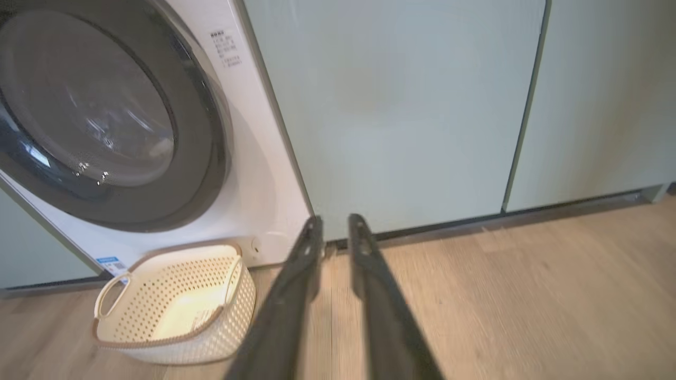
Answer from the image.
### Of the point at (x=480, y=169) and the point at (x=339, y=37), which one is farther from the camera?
That's the point at (x=480, y=169).

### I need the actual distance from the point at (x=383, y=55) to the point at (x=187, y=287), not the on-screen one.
Approximately 704 mm.

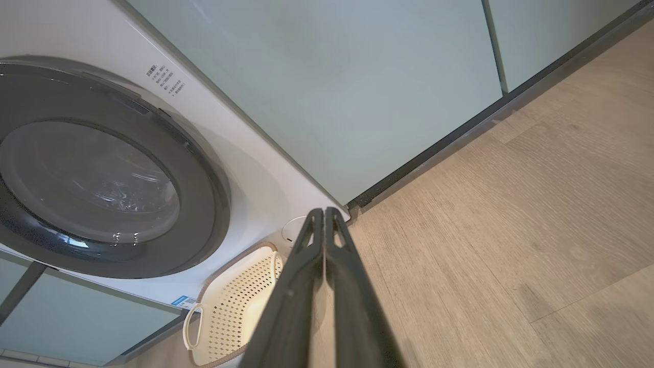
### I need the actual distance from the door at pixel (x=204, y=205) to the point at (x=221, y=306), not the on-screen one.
Approximately 355 mm.

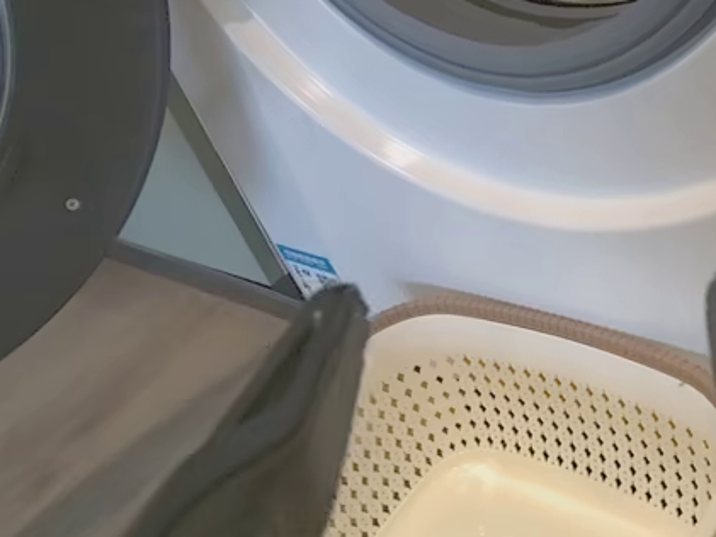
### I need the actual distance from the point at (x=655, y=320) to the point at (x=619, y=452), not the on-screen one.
Approximately 124 mm.

